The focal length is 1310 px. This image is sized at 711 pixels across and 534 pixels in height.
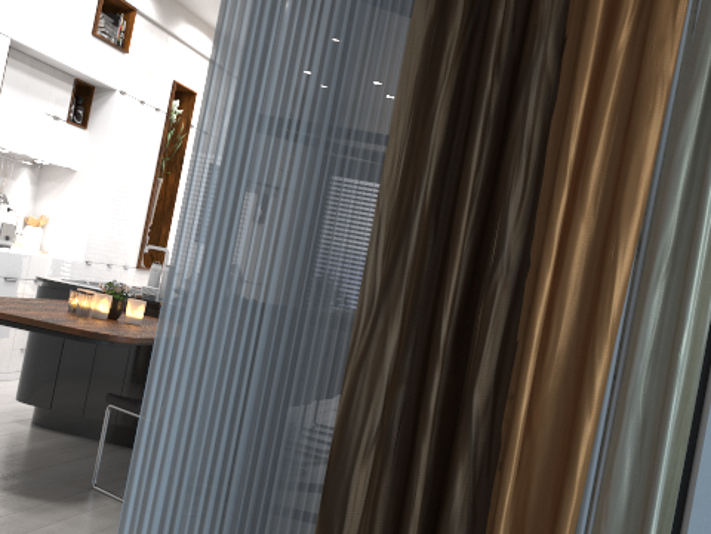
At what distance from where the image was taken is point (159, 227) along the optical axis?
41.2 feet

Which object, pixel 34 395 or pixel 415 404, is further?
pixel 34 395

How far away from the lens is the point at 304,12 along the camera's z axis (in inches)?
133

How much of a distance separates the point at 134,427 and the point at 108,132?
3.82 meters

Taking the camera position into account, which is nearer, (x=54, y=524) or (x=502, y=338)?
(x=502, y=338)

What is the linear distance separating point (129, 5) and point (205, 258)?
7.61m

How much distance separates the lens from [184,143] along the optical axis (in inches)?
494

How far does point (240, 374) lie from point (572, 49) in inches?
45.5

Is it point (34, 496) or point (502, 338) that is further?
point (34, 496)

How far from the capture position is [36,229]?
34.9ft

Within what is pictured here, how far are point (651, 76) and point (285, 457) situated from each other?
129 cm

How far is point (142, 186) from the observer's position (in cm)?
1170

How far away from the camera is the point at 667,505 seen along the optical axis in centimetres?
310

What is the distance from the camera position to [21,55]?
942cm

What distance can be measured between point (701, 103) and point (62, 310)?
4229mm

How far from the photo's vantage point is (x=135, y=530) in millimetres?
3359

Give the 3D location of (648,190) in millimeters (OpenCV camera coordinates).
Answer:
(684, -179, 3102)

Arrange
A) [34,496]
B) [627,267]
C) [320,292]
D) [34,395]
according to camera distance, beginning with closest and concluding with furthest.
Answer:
1. [627,267]
2. [320,292]
3. [34,496]
4. [34,395]

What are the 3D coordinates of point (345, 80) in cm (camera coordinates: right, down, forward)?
(-2, -47, 331)

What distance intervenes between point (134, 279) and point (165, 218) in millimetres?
866

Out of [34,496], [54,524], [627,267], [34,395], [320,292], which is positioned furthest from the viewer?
[34,395]

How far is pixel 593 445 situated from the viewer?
309 cm

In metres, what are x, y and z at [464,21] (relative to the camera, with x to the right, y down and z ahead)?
(0.26, -0.59, 3.18)
